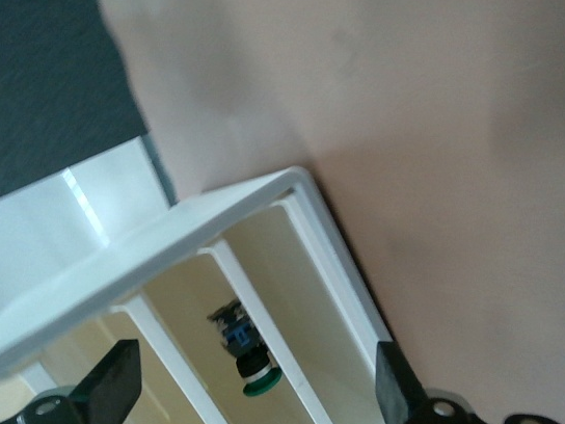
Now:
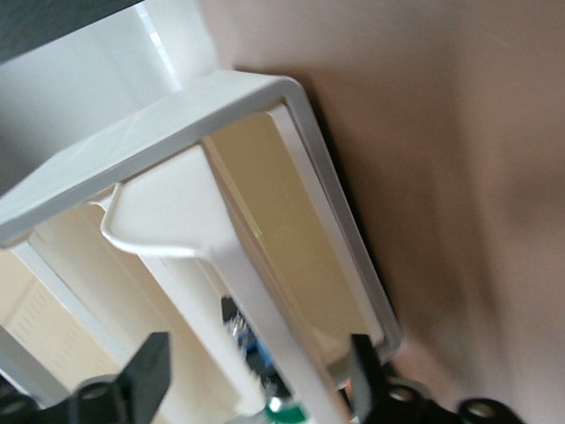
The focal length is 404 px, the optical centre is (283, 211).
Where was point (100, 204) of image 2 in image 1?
[125, 308]
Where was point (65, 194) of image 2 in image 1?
[91, 299]
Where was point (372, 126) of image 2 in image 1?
[394, 186]
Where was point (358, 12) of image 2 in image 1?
[381, 89]
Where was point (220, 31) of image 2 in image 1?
[188, 163]
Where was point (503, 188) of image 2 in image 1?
[550, 184]
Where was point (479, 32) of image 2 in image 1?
[511, 66]
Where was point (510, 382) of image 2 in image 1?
out of view
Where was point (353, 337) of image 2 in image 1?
on the gripper
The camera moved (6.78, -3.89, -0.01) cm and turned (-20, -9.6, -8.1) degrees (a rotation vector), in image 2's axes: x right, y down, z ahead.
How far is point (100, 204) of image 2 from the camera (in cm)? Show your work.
Same point in image 1: (125, 308)
Lens distortion: small
With the camera's turn undone = (125, 308) rotated by (20, 9.6, 8.1) degrees = (199, 147)
Disparity in x = 199 − 100 = 99 px
Pixels from centre = 199 − 283 = -84 px
Depth = (focal length × move right − pixels from centre × move ahead) ÷ disparity = (404 × 6.78 − (-84) × (-0.01)) ÷ 99 = (2739.12 − 0.84) ÷ 99 = 2738.28 ÷ 99 = 27.7 cm
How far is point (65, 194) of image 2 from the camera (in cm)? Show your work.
Same point in image 1: (91, 299)
Lens distortion: small
With the camera's turn undone = (91, 299) rotated by (20, 9.6, 8.1) degrees = (169, 134)
Disparity in x = 169 − 65 = 104 px
Pixels from centre = 169 − 283 = -114 px
Depth = (focal length × move right − pixels from centre × move ahead) ÷ disparity = (404 × 6.78 − (-114) × (-0.01)) ÷ 104 = (2739.12 − 1.14) ÷ 104 = 2737.98 ÷ 104 = 26.3 cm
